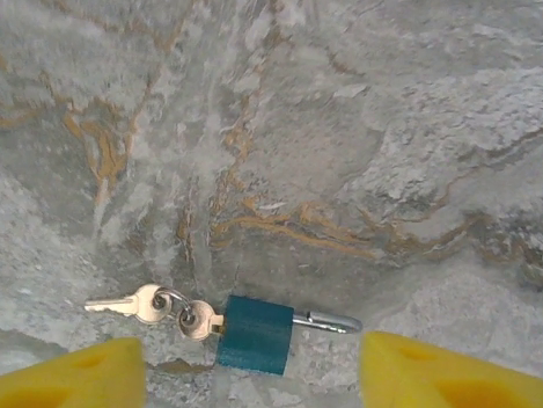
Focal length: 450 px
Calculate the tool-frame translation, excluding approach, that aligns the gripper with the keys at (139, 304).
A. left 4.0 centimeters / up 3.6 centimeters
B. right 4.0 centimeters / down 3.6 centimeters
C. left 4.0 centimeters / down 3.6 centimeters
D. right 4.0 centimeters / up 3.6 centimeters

C

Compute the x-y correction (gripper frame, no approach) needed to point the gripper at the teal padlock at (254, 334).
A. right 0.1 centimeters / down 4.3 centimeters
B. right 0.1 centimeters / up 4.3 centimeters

A

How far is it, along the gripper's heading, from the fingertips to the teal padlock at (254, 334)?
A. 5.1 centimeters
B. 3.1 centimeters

A

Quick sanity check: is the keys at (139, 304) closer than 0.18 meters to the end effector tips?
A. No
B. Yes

B

